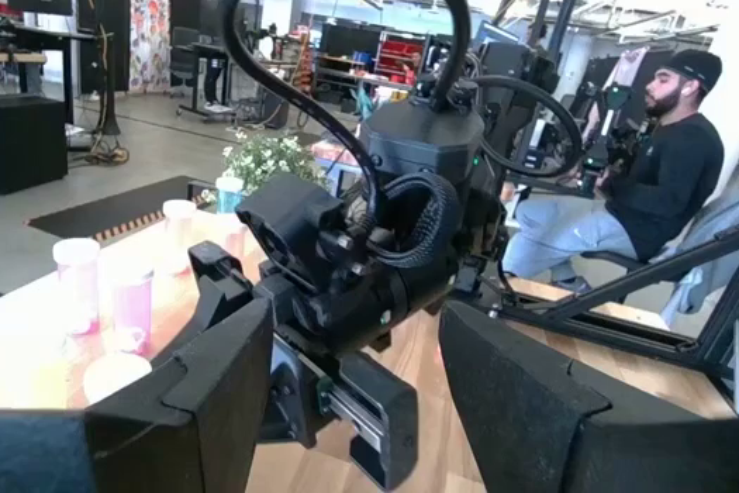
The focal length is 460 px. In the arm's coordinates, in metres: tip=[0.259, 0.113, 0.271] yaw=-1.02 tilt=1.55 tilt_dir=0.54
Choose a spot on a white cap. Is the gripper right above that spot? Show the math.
White cap: at (75, 252)
Where the gripper would land: below the picture
Offset right in the picture: about -0.158 m
Offset up in the picture: about 0.169 m
Picture right, in the arm's axes = (cos(yaw), sin(yaw)) = (cos(-1.02), sin(-1.02)) = (0.523, -0.852)
Picture up, in the arm's axes = (-sin(yaw), cos(yaw)) = (0.852, 0.523)
Move = offset right * picture right + offset up * picture up = -0.158 * (0.523, -0.852) + 0.169 * (0.852, 0.523) = (0.061, 0.223) m
Goal = tip + move = (0.259, 0.113) + (0.061, 0.223) = (0.320, 0.336) m
Distance to move = sqrt(0.061^2 + 0.223^2) = 0.231 m
Lined up (within 0.02 m)? 0.231 >= 0.02, so no
